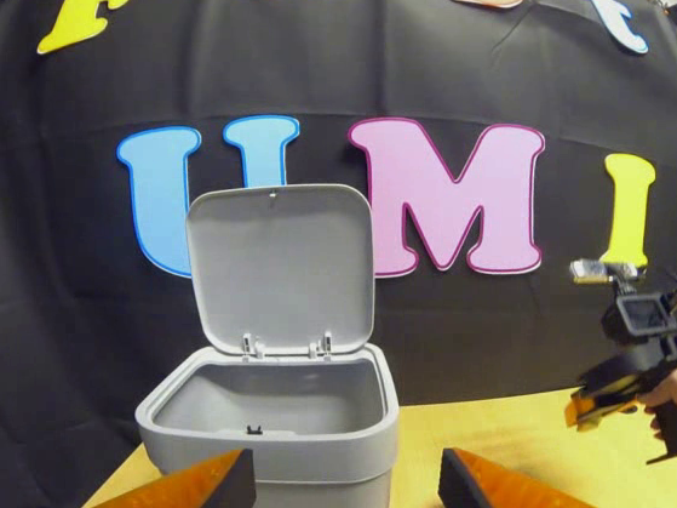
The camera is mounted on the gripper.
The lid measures 0.20 metres across.
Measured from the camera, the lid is 0.39 metres away.
